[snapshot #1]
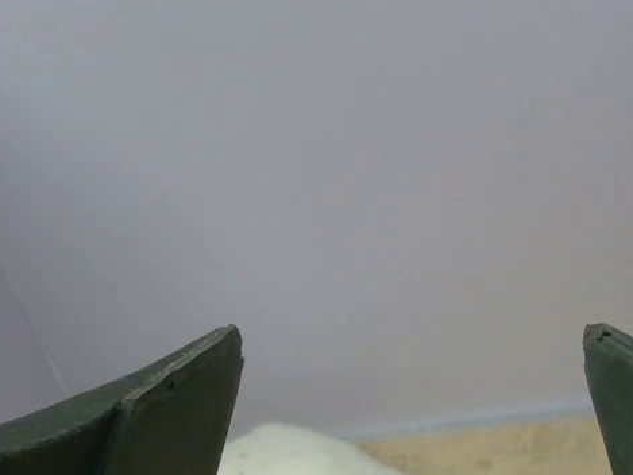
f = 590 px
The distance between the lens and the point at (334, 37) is 70 cm.
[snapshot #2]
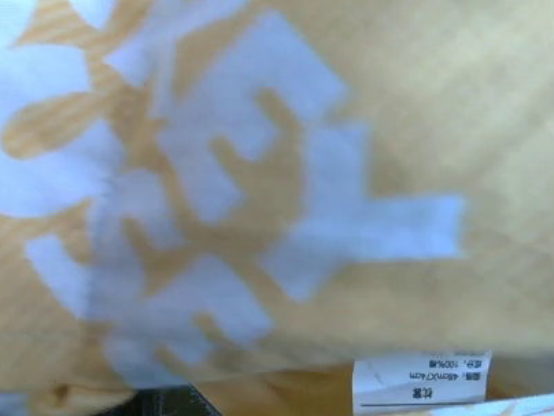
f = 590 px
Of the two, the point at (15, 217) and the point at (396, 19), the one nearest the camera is the point at (15, 217).
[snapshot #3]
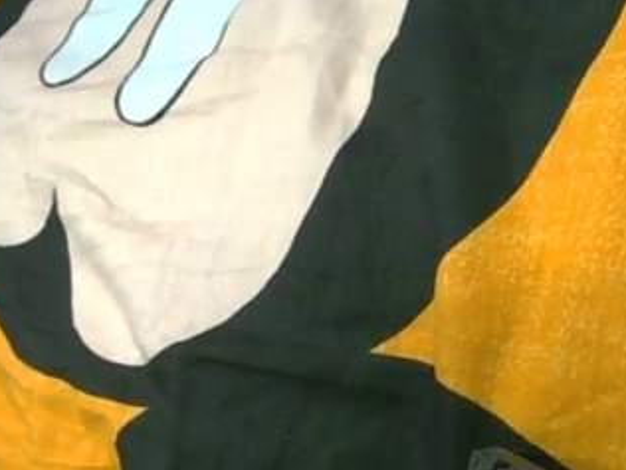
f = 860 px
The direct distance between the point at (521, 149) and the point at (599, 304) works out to 4 cm.
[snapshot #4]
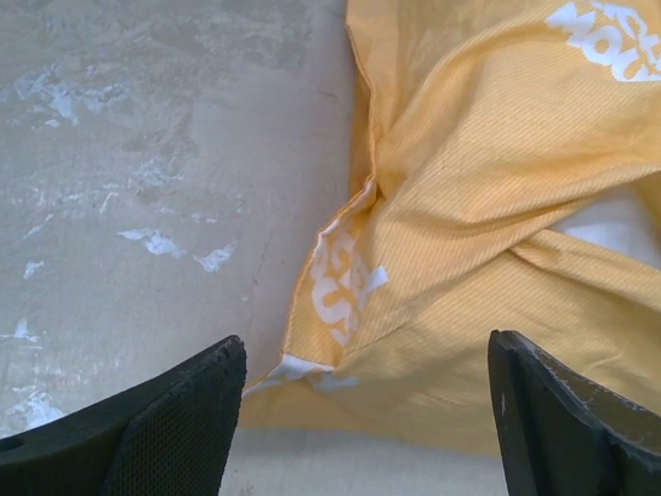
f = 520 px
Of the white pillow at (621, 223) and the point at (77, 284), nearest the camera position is the white pillow at (621, 223).
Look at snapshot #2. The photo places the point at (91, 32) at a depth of 16 cm.
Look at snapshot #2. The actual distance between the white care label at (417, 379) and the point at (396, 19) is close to 10 cm.
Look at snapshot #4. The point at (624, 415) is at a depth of 8 cm.
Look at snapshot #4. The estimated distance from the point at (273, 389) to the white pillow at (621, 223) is 23 cm.
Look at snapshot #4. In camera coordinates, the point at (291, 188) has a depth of 40 cm.
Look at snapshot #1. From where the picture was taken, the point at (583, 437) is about 70 cm away.
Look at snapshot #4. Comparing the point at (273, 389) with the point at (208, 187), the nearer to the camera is the point at (273, 389).
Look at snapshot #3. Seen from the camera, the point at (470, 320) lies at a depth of 16 cm.
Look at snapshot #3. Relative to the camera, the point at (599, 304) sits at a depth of 14 cm.
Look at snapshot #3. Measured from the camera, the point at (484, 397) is 15 cm away.
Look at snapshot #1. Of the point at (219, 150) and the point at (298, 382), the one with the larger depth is the point at (298, 382).
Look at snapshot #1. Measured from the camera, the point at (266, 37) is 72 cm away.
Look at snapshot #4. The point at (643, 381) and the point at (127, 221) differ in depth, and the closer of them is the point at (643, 381).
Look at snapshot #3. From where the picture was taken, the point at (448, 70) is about 18 cm away.
